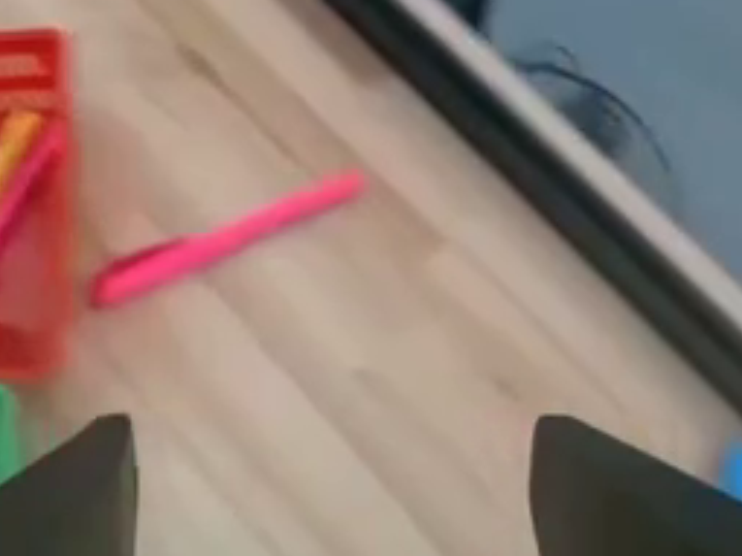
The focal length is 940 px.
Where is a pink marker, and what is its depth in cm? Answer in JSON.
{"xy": [184, 257], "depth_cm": 42.6}
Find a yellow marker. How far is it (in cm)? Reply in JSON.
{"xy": [4, 155], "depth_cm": 43.9}
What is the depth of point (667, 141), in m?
1.325
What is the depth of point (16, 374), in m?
0.383
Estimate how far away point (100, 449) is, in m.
0.093
